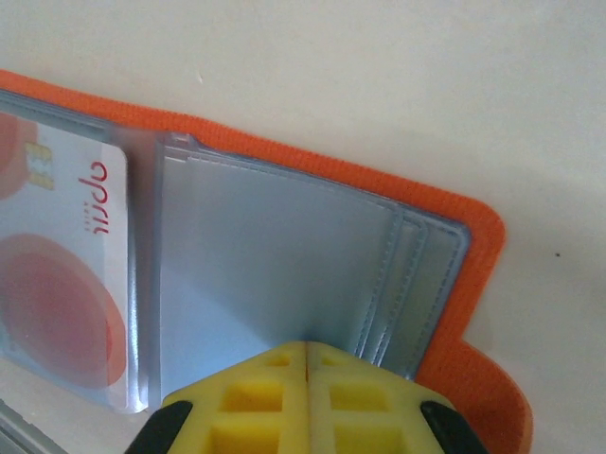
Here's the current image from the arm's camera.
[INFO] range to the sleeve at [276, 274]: 3.4 in
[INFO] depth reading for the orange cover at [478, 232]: 2.8 in
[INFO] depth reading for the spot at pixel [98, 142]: 3.4 in
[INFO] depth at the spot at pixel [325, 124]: 3.1 in
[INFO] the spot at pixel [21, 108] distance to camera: 4.0 in
